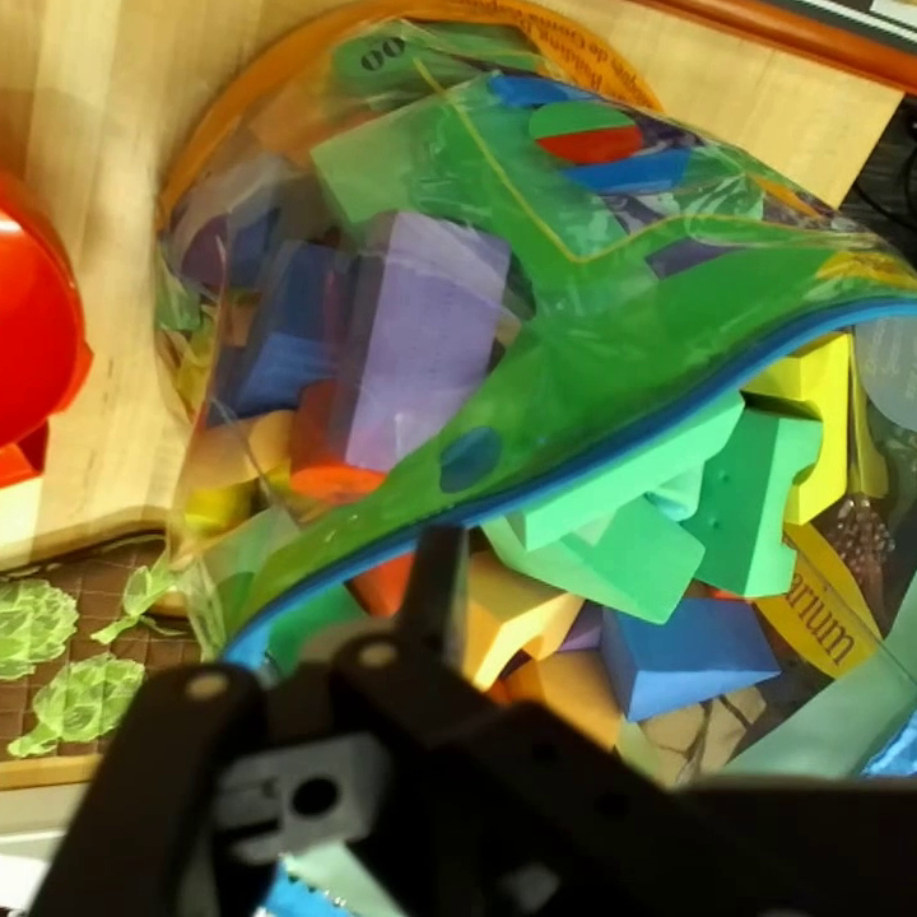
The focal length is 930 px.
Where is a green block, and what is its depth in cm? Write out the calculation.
Pixel: (736, 524)
Edge pixels: (728, 590), (766, 411)
Span in pixels = sqrt((766 - 728)^2 + (590 - 411)^2) = 183 px
True span ≈ 7.9 cm
Depth = focal length * true span / span in pixels = 930 * 7.9 / 183 = 40.1 cm
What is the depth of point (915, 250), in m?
1.917
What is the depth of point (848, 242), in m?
0.252
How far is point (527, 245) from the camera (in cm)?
26.1
